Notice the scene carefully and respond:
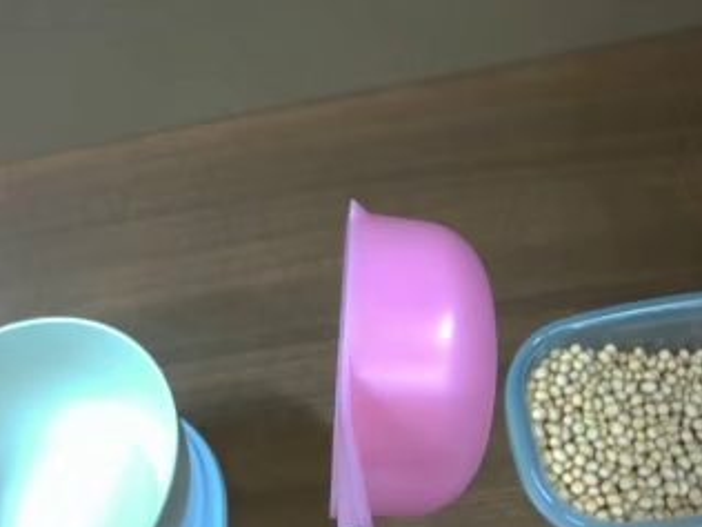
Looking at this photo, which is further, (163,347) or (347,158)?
(347,158)

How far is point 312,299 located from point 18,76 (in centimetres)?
29.2

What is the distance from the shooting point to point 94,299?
52.7cm

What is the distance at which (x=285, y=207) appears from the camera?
54.6cm

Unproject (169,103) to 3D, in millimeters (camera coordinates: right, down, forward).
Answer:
(-146, -129, 600)

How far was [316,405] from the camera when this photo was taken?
0.44 meters

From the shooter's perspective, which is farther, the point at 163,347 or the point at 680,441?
the point at 163,347

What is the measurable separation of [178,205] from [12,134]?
0.16 meters

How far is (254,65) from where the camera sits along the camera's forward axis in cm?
58.0

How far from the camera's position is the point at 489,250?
1.609 feet

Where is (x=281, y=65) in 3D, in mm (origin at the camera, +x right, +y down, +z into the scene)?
(-54, -155, 582)

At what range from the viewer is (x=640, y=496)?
318 mm

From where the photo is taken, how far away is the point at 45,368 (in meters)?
0.40

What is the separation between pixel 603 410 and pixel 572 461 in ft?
0.11

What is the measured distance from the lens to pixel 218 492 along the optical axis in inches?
15.78

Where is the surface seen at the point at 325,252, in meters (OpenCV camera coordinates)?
(-0.017, -0.007, 0.514)

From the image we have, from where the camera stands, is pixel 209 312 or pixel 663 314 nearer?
pixel 663 314

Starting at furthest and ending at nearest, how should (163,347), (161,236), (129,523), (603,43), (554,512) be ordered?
(603,43)
(161,236)
(163,347)
(129,523)
(554,512)

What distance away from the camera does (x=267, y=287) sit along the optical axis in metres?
0.50

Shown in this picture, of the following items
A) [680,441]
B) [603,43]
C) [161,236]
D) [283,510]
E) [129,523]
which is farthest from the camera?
[603,43]

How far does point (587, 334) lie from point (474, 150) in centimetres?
22.2

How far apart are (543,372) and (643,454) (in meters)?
0.06

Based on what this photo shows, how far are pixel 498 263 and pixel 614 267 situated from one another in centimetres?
7.5
